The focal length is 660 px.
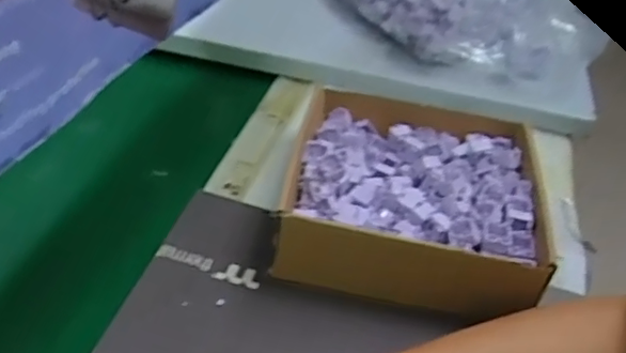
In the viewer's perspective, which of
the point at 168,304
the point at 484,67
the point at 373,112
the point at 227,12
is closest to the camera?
the point at 168,304

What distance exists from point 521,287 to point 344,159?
0.619ft

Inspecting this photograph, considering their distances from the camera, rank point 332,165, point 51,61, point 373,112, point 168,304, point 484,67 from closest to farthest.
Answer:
point 51,61 → point 168,304 → point 332,165 → point 373,112 → point 484,67

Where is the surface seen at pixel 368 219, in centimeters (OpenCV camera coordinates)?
(4.5, 3.5, 53.9)

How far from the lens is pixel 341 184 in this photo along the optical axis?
22.51 inches

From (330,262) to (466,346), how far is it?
119 millimetres

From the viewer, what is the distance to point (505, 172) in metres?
0.59

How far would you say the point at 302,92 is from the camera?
803 millimetres

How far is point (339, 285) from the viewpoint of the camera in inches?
20.30

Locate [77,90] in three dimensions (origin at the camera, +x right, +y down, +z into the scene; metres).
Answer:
(-0.103, -0.037, 0.288)

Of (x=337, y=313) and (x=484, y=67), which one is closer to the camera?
(x=337, y=313)

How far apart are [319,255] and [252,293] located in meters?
0.06

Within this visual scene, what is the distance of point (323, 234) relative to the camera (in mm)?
483

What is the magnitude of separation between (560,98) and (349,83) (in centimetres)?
28.2

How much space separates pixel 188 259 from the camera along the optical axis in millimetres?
527

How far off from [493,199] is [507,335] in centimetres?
13.8

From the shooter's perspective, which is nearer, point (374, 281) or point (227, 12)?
point (374, 281)

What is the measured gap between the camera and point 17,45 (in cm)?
24.4

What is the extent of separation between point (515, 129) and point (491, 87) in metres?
0.14

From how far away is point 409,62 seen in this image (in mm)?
779

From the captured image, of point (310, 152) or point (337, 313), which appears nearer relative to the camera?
point (337, 313)

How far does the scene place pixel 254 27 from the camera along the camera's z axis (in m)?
0.88

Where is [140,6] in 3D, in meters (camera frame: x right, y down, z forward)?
(-0.084, -0.083, 0.323)
